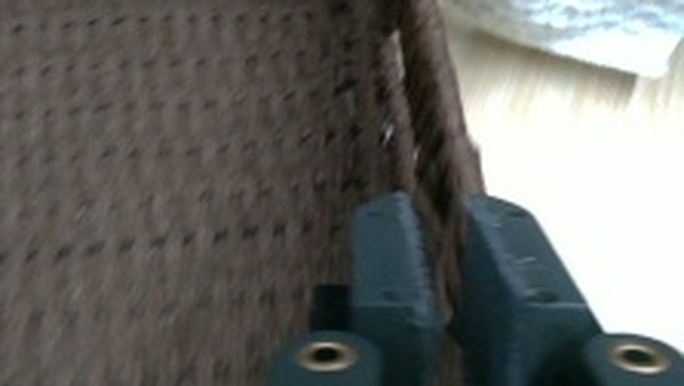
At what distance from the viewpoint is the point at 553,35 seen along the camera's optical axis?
302 millimetres

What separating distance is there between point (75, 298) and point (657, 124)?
276 mm

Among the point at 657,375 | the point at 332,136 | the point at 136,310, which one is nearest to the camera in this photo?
the point at 657,375

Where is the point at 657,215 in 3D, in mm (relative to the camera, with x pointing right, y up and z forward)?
(143, -10, 293)

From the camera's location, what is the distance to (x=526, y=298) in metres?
0.08

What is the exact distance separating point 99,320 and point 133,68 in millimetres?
123

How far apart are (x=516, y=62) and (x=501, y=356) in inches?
11.07

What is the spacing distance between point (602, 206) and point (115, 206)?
212 millimetres

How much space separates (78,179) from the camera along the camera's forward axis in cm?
28.9

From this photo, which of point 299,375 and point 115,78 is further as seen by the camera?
point 115,78

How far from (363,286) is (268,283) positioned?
0.18 m

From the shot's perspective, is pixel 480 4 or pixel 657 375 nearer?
pixel 657 375

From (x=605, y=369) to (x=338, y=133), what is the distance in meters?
0.24

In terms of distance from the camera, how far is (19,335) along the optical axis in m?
0.25

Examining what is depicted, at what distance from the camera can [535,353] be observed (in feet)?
0.25

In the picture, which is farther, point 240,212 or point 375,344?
point 240,212

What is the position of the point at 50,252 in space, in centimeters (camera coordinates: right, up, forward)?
(-11.6, -2.4, 27.1)

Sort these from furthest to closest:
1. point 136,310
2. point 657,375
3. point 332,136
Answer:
point 332,136 > point 136,310 > point 657,375

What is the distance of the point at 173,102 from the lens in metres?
0.31

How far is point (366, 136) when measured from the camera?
0.27 m

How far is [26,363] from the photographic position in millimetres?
249

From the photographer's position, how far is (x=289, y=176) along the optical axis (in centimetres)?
28.9

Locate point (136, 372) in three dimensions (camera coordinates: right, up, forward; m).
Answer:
(-0.075, -0.066, 0.246)
